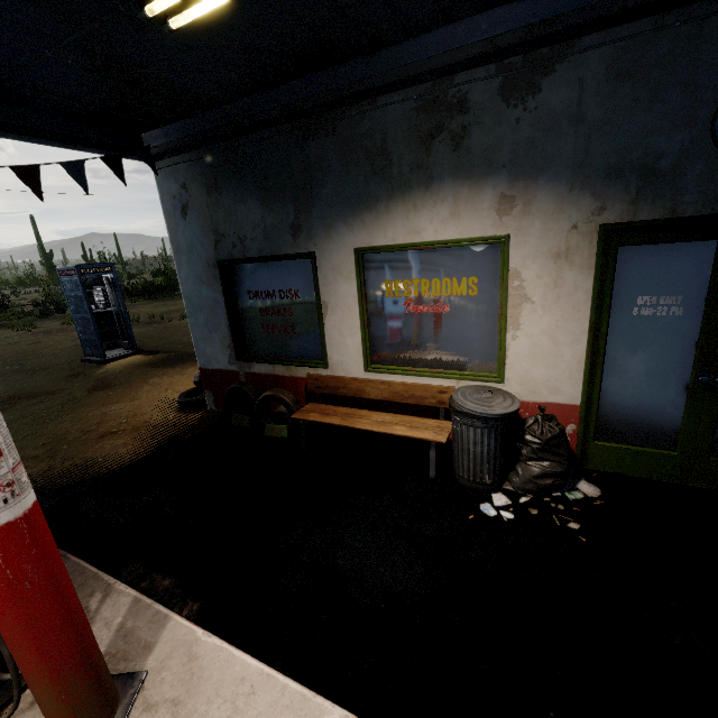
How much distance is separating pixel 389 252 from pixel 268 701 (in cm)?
394

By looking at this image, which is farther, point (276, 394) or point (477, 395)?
point (276, 394)

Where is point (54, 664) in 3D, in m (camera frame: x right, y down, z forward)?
(-1.44, 1.44, 1.69)

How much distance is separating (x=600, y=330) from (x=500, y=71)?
256 centimetres

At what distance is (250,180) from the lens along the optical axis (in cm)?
469

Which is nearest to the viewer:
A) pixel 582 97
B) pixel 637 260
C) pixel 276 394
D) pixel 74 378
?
pixel 582 97

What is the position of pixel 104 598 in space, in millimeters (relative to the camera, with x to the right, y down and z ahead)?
(-1908, 1798, 2695)

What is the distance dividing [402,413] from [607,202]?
10.1 ft

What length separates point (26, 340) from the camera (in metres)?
14.6

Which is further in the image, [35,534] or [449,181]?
[449,181]

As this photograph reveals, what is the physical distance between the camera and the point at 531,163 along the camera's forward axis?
10.8 ft

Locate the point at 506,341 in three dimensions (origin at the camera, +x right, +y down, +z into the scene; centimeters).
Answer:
(159, -19, 388)

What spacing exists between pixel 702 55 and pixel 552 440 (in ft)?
10.6

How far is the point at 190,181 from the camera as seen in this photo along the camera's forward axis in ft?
16.9

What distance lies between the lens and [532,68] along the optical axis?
309 centimetres

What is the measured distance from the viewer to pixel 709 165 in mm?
2799

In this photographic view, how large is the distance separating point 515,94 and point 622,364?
2711 mm

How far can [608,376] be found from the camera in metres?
3.63

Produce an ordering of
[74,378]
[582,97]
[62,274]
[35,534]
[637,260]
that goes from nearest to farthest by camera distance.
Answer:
1. [35,534]
2. [582,97]
3. [637,260]
4. [74,378]
5. [62,274]

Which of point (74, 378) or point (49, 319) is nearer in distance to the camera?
point (74, 378)

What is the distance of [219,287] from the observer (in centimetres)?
552

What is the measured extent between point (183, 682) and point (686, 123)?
5.21m

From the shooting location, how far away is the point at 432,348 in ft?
14.2
